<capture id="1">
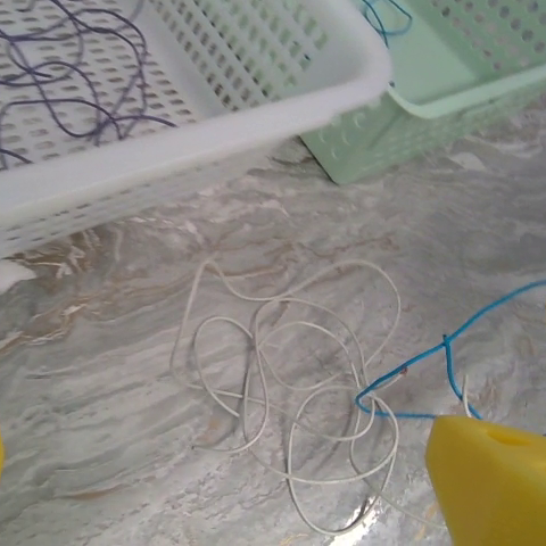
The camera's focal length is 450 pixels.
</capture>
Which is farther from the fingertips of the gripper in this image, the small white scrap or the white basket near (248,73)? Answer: The white basket.
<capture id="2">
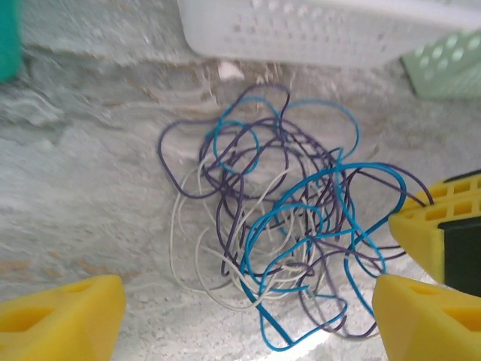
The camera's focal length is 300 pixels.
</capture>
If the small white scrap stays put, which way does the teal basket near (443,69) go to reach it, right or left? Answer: Left.
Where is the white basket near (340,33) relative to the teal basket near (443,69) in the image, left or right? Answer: Left.
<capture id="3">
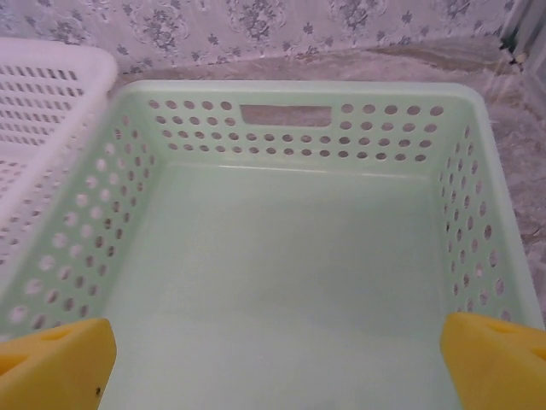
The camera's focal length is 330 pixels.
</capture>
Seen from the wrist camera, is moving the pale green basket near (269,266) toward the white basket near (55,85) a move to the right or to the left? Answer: Left.
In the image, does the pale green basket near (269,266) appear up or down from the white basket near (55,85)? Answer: Down.
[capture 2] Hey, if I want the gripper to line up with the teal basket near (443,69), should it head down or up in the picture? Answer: Up.
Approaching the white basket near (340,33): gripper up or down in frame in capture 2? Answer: Up.
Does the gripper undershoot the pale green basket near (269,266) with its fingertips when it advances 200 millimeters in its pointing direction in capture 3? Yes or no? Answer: No.
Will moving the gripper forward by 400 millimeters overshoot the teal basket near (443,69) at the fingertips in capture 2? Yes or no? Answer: Yes.
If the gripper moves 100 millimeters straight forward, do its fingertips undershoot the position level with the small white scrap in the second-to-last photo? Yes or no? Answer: Yes.
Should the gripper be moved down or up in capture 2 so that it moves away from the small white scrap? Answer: Down.
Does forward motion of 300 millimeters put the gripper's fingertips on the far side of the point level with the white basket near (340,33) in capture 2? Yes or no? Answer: Yes.
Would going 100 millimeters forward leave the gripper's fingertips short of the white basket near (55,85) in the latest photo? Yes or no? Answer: Yes.
